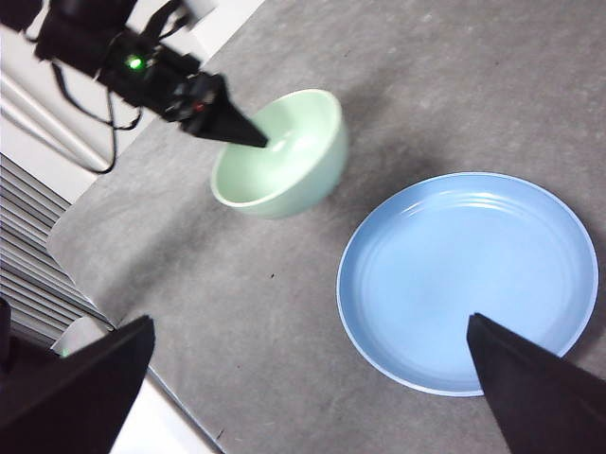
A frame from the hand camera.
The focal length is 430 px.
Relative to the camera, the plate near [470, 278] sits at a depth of 355 mm.
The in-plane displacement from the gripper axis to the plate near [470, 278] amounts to 132 mm right and 97 mm down.
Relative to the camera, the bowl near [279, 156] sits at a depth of 448 mm.
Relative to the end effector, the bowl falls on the left.
